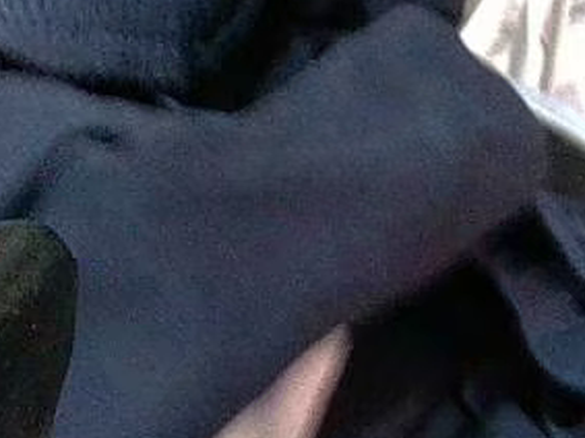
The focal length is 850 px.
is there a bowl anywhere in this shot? no, no bowl in view
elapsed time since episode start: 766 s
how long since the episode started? 766 s
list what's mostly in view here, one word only fabric
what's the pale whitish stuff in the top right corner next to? the dark navy fabric
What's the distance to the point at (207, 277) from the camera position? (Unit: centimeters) Roughly 14.7cm.
